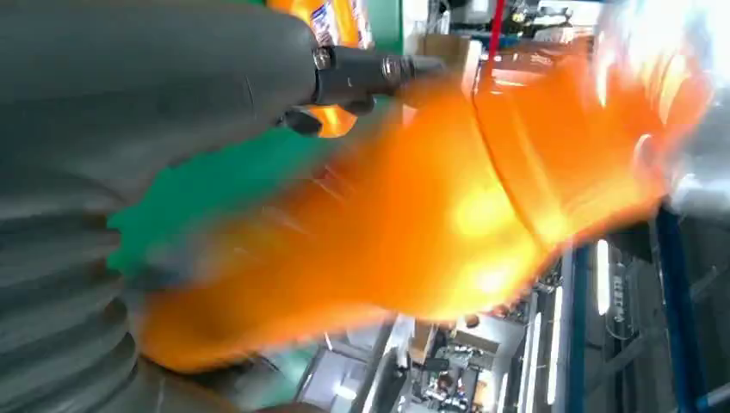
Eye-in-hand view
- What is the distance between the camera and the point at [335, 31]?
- From the lens, the point at [335, 31] is about 458 millimetres away.
